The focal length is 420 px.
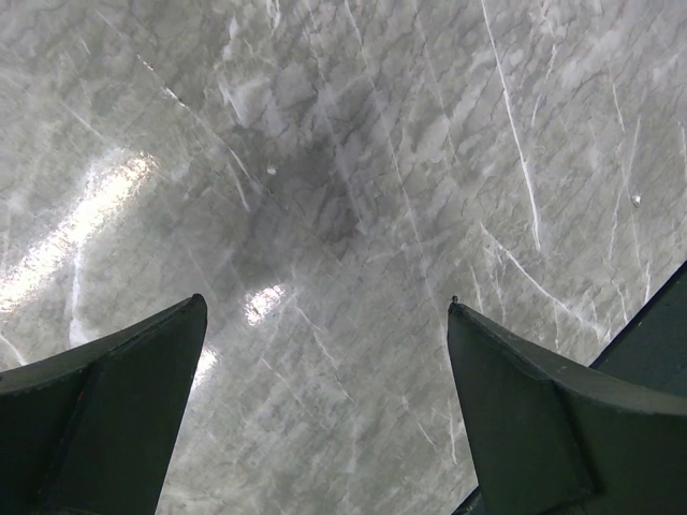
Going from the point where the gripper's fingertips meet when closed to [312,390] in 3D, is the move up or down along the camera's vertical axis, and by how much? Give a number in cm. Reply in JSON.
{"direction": "down", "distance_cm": 5.7}

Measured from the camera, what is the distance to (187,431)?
0.23 meters

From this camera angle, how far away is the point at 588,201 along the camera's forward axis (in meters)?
0.27

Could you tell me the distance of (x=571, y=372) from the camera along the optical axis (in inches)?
3.37

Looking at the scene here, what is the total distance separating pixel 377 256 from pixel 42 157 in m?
0.17

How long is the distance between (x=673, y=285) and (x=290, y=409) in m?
0.29

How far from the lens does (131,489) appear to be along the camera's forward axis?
0.325 ft

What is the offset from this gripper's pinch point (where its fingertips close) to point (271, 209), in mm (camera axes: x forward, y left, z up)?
(64, 30, 43)

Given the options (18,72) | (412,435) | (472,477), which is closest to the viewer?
(18,72)

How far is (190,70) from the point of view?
18.9 cm

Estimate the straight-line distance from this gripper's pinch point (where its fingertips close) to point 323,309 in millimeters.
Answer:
85

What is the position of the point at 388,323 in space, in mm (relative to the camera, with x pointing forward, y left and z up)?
(247, -27, -37)

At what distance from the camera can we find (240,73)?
0.20m

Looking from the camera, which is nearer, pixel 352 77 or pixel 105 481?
pixel 105 481

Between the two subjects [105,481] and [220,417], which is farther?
[220,417]

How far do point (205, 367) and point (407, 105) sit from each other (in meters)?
0.17

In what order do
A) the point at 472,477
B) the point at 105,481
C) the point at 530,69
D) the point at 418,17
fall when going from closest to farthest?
the point at 105,481 → the point at 418,17 → the point at 530,69 → the point at 472,477

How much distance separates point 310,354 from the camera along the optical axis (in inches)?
9.32

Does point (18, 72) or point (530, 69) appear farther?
point (530, 69)

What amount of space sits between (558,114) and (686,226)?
5.68 inches

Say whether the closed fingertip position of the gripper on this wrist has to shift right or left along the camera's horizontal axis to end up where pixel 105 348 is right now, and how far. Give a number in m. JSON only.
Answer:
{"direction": "left", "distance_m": 0.048}

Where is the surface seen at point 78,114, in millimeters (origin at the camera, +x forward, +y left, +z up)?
(181, 114, 63)

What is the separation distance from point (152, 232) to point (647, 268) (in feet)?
1.07

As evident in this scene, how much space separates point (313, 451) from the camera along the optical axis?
9.89 inches

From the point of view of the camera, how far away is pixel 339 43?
20.5cm

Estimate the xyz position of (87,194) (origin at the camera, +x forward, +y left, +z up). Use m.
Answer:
(0.188, 0.115, 0.030)

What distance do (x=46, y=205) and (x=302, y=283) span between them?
0.404ft
